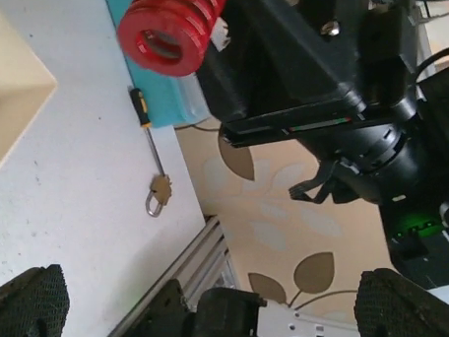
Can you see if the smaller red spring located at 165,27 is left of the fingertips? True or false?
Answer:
True.
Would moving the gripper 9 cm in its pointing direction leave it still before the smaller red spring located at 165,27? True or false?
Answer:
False.
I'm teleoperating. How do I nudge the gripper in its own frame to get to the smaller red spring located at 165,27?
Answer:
1.7 cm to the left, then 5.5 cm up, then 6.4 cm forward.
